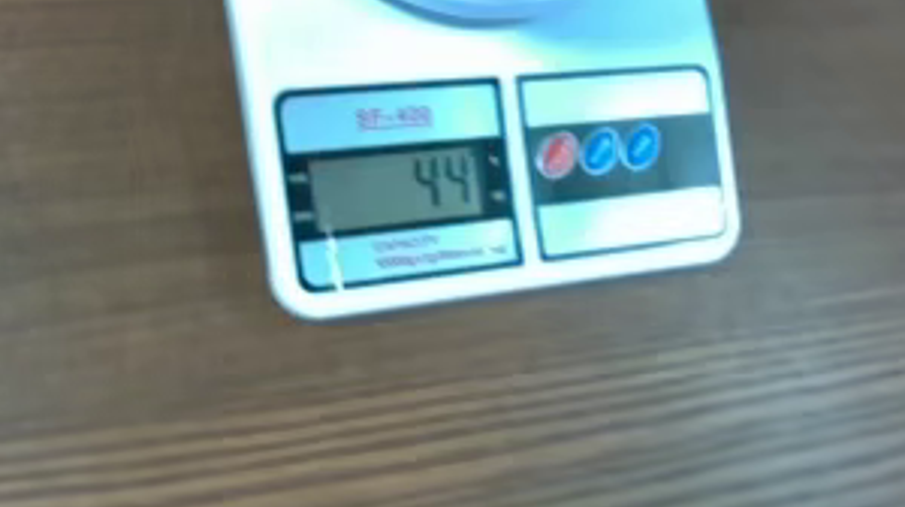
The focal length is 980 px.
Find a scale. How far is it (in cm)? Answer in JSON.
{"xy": [487, 113], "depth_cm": 28.4}
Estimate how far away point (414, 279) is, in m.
0.28
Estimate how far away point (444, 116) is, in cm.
28.0
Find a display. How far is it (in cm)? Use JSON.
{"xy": [405, 188], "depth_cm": 27.8}
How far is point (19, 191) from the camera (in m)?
0.26
